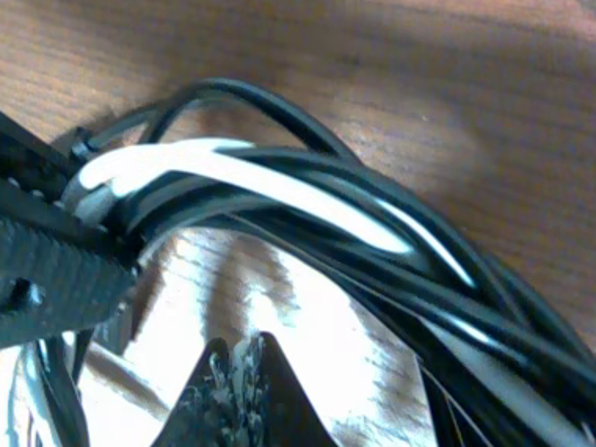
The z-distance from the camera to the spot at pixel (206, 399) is 7.8 cm.
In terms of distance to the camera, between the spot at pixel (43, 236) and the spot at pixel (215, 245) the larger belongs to the spot at pixel (215, 245).
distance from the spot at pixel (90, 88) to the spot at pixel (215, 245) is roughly 6.5 cm
